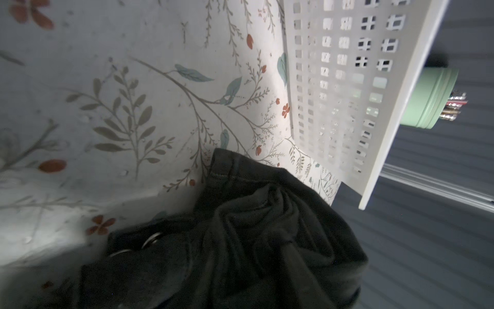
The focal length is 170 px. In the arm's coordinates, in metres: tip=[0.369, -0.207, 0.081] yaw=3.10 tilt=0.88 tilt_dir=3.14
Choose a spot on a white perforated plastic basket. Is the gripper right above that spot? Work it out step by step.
White perforated plastic basket: pixel (359, 44)
Spot straight below the gripper: (182, 200)
Gap right in the image: about 0.103 m
Gap up in the image: about 0.099 m
Image right, in the arm's axes = (cos(yaw), sin(yaw)) = (cos(3.10), sin(3.10)) = (-0.999, 0.042)
Image up, in the arm's axes = (-sin(yaw), cos(yaw)) = (-0.042, -0.999)
Move = gap right * image right + gap up * image up = 0.103 * (-0.999, 0.042) + 0.099 * (-0.042, -0.999) = (-0.107, -0.095) m
New position = tip + move = (0.369, -0.207) + (-0.107, -0.095) = (0.262, -0.302) m
Distance to move = sqrt((-0.107)^2 + (-0.095)^2) = 0.143 m
Lined up (within 0.02 m)? 0.143 >= 0.02, so no
